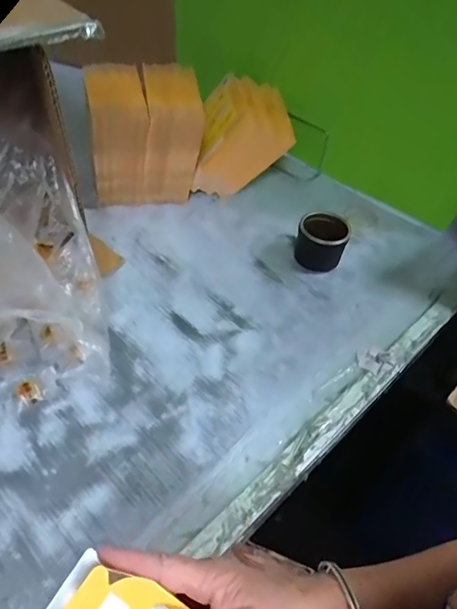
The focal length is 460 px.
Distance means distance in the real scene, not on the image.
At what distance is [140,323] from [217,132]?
330 millimetres

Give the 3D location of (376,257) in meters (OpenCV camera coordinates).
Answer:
(0.208, -0.066, 0.648)

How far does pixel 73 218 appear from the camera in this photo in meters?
0.475

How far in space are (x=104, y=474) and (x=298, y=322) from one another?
0.903 ft

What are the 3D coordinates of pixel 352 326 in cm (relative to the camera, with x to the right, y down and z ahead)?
(15.1, 2.7, 56.5)

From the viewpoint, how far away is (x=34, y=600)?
349 millimetres

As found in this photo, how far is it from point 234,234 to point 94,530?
42.7 centimetres

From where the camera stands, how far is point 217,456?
436 mm

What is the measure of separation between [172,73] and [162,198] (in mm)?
170

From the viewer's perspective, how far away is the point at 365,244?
2.154 feet

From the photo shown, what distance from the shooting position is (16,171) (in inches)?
16.59

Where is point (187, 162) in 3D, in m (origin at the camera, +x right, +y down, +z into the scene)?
(-0.057, -0.197, 0.644)

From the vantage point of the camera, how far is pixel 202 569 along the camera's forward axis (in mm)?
271

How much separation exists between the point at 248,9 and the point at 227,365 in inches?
20.38

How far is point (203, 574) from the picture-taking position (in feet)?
0.883

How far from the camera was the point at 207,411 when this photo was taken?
1.533 feet

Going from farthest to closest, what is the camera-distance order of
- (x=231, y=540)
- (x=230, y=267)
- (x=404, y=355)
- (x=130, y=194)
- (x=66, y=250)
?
(x=130, y=194) → (x=230, y=267) → (x=404, y=355) → (x=66, y=250) → (x=231, y=540)

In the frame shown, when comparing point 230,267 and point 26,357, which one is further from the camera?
point 230,267

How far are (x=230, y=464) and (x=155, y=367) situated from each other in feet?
0.436

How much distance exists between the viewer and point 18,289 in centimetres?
40.1

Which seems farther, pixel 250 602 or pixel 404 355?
pixel 404 355

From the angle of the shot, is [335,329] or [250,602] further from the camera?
[335,329]

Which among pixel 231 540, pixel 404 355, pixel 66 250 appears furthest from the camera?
pixel 404 355
